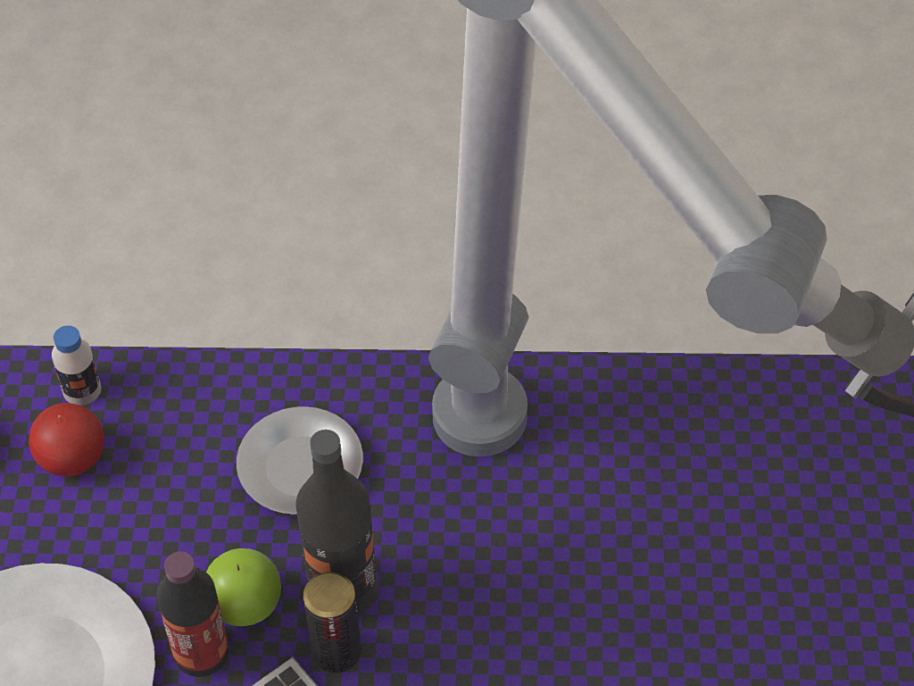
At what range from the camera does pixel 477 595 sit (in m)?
2.264

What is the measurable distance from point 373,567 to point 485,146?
1.687ft

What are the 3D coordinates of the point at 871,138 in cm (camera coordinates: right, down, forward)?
(75.4, -37.2, 374.0)

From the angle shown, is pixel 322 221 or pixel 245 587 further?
pixel 322 221

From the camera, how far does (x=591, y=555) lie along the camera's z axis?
229.1cm

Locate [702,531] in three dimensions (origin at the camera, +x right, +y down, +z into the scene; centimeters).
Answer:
(27.5, 21.1, 230.7)

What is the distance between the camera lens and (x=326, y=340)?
3.496 metres

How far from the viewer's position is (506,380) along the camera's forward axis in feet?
7.600

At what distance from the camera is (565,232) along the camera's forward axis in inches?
142.66

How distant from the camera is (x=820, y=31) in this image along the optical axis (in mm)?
3895

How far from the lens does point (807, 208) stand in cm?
180.2

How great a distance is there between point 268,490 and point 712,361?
54.8 cm

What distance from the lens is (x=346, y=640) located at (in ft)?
7.079

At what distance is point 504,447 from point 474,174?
468 millimetres

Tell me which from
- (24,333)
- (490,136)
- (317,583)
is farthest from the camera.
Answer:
(24,333)

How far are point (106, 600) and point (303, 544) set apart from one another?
0.825 ft

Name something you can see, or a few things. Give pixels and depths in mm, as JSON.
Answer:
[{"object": "bottle", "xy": [336, 522], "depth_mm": 2090}, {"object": "can", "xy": [332, 622], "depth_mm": 2114}]

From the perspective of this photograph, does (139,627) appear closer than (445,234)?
Yes
